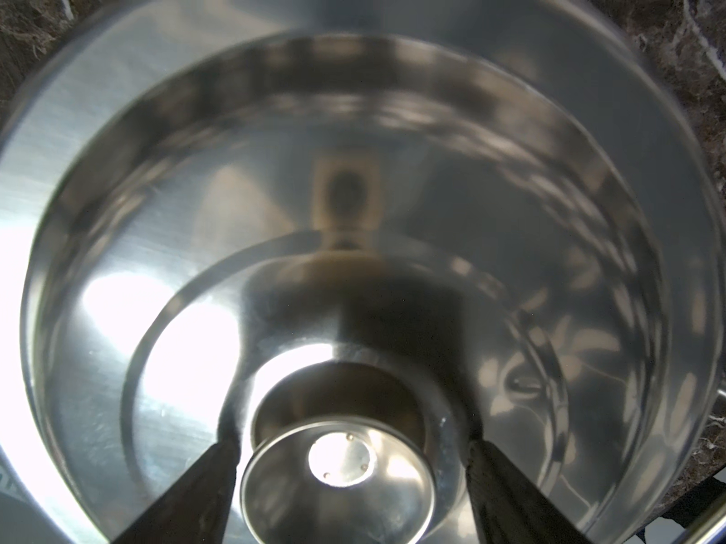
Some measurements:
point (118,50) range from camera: 7cm.
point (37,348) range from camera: 9cm.
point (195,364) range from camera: 9cm.
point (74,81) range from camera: 7cm.
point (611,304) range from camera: 10cm.
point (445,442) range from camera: 9cm.
